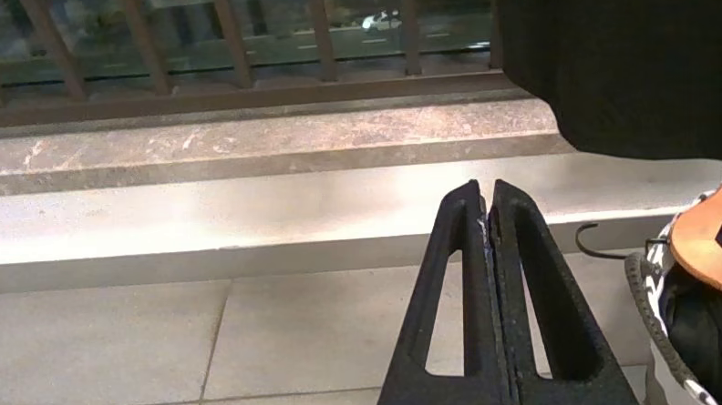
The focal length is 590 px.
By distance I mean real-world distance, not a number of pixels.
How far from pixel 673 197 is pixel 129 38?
0.88 metres

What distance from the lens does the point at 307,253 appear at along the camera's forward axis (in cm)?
103.2

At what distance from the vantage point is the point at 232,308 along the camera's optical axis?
3.368 ft

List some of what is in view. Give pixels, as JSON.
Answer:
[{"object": "window sill", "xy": [213, 144]}]

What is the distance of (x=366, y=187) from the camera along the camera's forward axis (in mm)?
951

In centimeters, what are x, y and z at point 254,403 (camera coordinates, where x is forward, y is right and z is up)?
(89.3, -15.0, -29.3)

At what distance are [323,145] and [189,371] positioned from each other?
1.338 ft

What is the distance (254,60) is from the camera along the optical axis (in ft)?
3.08

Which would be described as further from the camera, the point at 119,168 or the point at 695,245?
the point at 119,168

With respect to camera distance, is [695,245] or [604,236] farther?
[604,236]

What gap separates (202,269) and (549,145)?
614 mm

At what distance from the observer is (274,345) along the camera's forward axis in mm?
963

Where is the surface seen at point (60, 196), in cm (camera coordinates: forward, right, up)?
(98.8, -45.5, 1.0)

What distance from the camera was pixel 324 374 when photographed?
2.990 feet

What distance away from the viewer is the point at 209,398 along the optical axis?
91.5 centimetres

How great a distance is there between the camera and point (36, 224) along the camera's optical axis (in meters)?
1.03

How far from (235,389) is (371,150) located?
0.41 metres
